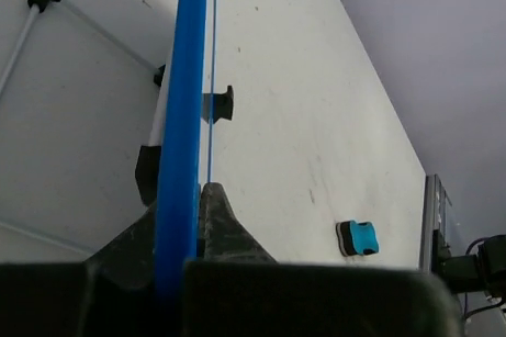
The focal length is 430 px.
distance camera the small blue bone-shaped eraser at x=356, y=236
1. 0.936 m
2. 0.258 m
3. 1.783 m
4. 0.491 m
4
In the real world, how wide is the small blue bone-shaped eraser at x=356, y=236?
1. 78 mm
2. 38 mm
2
